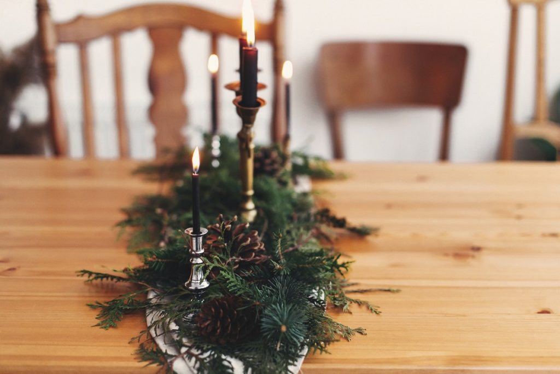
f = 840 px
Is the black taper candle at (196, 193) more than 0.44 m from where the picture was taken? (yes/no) yes
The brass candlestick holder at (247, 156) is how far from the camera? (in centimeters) The brass candlestick holder at (247, 156) sits about 121.8 cm away.
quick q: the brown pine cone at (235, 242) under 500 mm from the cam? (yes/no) no
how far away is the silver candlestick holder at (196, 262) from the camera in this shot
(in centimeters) It's roughly 103.1 cm from the lens.
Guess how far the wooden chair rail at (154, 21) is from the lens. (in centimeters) Estimated at 179.1 cm.
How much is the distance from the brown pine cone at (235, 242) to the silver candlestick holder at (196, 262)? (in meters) approx 0.060 m
